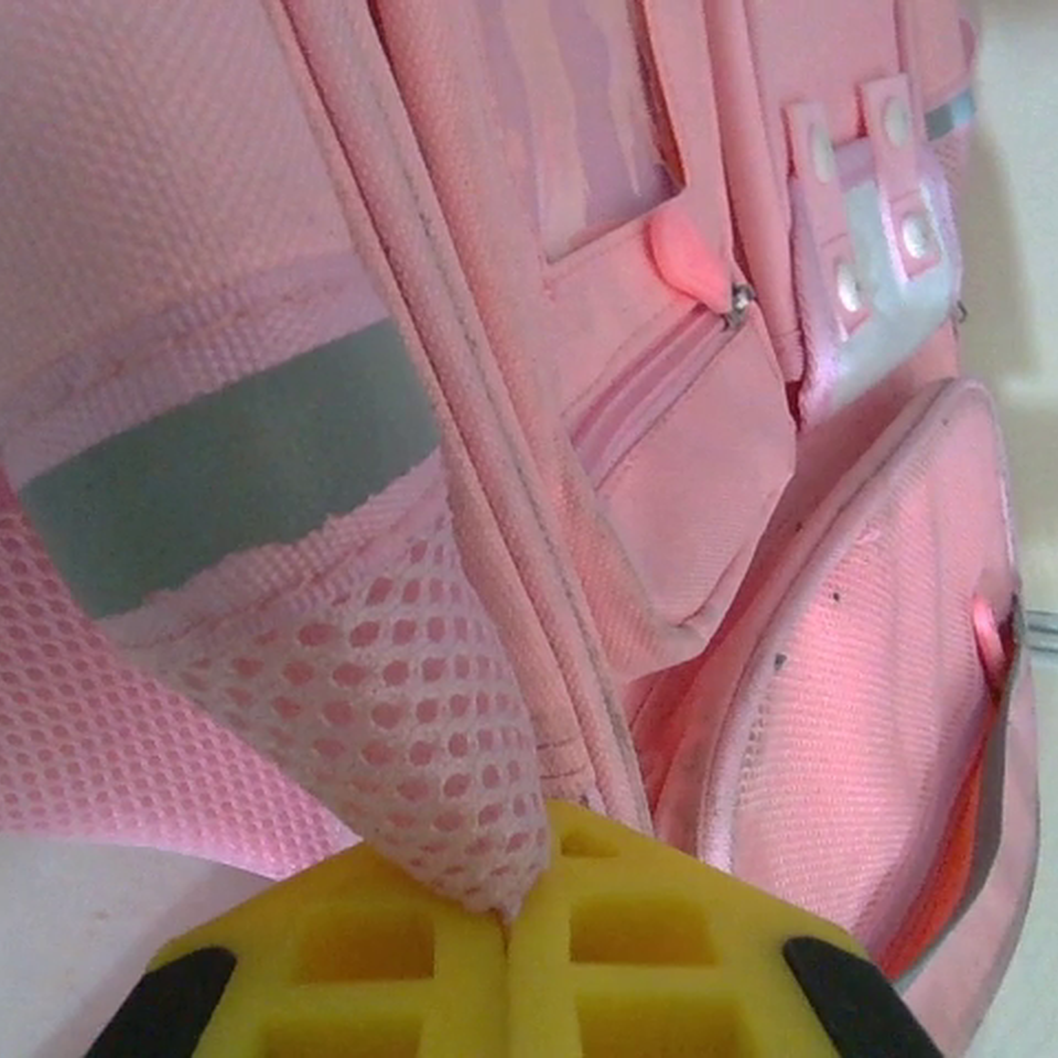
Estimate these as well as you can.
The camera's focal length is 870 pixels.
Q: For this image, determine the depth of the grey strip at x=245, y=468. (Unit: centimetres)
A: 5.6 cm from the camera.
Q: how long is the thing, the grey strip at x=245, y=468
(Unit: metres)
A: It's about 0.029 m long.
